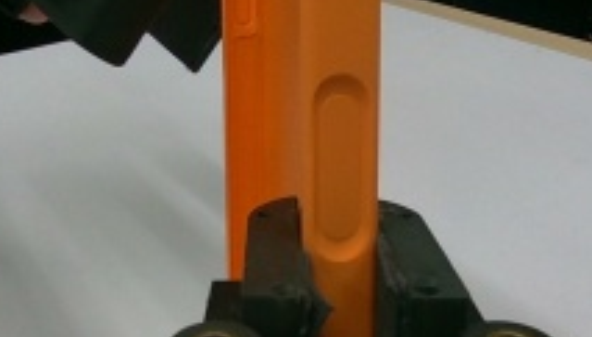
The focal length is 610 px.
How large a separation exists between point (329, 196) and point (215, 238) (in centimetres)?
18.1

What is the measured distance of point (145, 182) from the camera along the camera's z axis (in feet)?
0.992

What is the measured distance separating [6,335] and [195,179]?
121 mm

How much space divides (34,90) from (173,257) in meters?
0.230

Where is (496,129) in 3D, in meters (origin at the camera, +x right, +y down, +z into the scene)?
(0.113, -0.021, 0.348)

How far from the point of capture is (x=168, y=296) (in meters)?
0.226

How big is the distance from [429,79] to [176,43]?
26.7 cm

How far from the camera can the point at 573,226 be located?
26.3cm

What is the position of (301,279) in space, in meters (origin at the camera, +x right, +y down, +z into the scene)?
(0.001, 0.015, 0.078)

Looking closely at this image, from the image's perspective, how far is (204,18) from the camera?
0.183 metres

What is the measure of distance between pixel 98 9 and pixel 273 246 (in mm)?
80

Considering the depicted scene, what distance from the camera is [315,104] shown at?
82 millimetres

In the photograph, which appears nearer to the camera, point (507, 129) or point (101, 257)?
point (101, 257)

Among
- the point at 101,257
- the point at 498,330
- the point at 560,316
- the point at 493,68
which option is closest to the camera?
the point at 498,330

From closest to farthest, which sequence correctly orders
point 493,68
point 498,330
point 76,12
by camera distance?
point 498,330
point 76,12
point 493,68

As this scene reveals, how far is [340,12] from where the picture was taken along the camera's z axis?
8.0cm

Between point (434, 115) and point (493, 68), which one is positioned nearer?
point (434, 115)

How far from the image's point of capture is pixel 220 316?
0.267 ft

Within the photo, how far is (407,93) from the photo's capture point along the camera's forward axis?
0.397 meters

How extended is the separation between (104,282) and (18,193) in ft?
0.305

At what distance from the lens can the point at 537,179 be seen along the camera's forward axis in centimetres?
29.8

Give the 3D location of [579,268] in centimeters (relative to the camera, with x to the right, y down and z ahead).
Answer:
(11.1, 4.0, 23.7)

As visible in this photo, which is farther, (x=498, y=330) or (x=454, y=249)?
(x=454, y=249)
